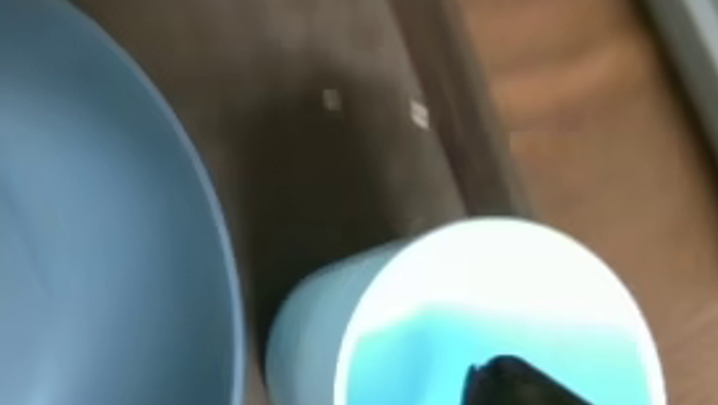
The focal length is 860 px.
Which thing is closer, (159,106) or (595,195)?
(159,106)

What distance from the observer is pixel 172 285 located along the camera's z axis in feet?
0.715

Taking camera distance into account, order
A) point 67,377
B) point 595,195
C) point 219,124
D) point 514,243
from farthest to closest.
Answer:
point 595,195
point 219,124
point 67,377
point 514,243

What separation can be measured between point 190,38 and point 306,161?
0.053m

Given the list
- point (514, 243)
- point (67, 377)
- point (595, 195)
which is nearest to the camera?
point (514, 243)

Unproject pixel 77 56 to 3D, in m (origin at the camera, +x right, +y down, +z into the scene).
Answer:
(-0.072, -0.037, 0.209)

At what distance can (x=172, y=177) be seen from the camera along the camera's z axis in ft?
0.703

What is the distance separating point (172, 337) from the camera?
21.7 centimetres

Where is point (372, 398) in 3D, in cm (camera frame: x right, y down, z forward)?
(0.2, 5.8, 27.0)

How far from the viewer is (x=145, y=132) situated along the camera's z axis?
0.711 feet

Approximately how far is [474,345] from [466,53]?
0.318 feet

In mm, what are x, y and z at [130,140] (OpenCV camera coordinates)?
(-61, -16, 221)

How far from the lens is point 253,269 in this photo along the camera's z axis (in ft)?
0.864

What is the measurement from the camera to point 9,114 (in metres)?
0.230

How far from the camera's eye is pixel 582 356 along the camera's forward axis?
0.225m

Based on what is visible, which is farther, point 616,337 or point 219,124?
point 219,124

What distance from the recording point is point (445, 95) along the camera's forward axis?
11.42 inches

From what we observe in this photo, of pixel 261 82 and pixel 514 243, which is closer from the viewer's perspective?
pixel 514 243

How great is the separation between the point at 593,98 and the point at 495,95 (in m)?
0.038

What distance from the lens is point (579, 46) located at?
320mm

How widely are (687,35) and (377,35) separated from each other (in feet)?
0.342

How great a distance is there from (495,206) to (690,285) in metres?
0.082

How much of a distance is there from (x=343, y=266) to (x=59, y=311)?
0.080 meters
